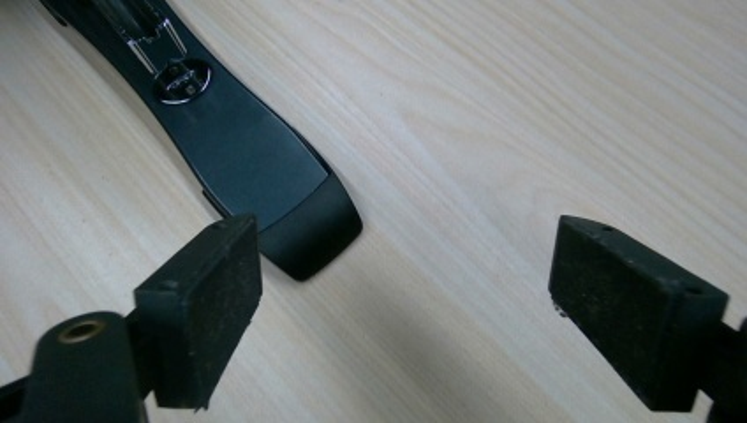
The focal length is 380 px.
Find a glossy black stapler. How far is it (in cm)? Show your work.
Position in the image: (265, 177)
Opposite edges: (174, 143), (237, 80)
Apparent size = sqrt((237 - 174)**2 + (143 - 80)**2) = 89 px
Physical size ~ 4.1 cm
Distance = focal length * physical size / apparent size = 380 * 4.1 / 89 = 17.5 cm
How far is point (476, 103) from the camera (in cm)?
19.9
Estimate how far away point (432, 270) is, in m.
0.171
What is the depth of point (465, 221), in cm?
17.9
